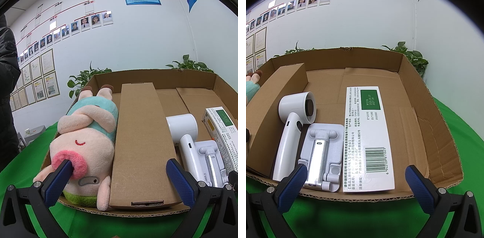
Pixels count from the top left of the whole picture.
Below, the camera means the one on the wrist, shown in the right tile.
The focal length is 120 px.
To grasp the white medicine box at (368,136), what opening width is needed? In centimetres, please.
6.1 centimeters
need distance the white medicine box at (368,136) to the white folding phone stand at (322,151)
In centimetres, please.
6.8 centimeters
